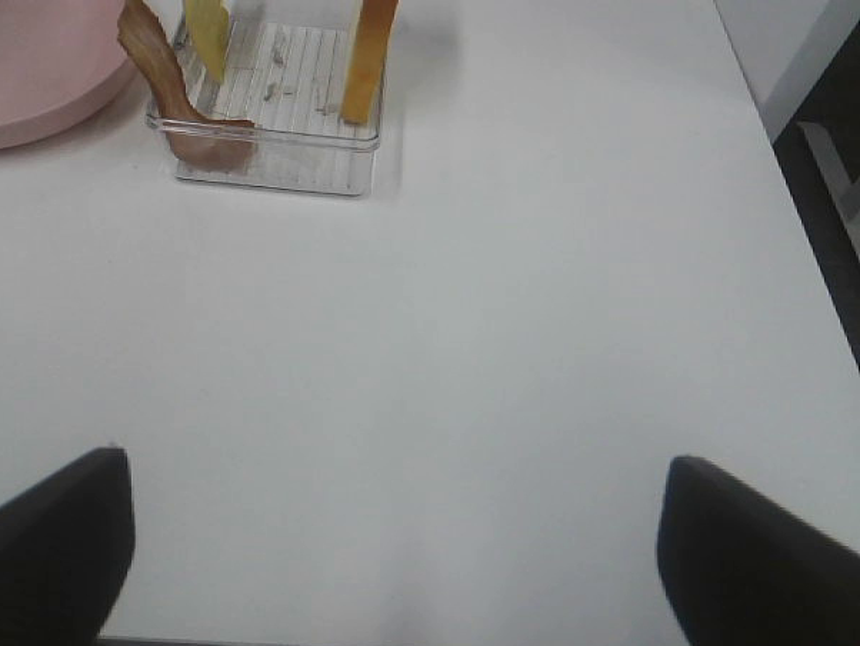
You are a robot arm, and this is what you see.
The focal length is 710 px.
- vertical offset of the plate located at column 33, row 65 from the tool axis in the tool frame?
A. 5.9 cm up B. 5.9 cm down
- A
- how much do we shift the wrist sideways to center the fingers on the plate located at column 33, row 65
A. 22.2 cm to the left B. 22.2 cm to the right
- A
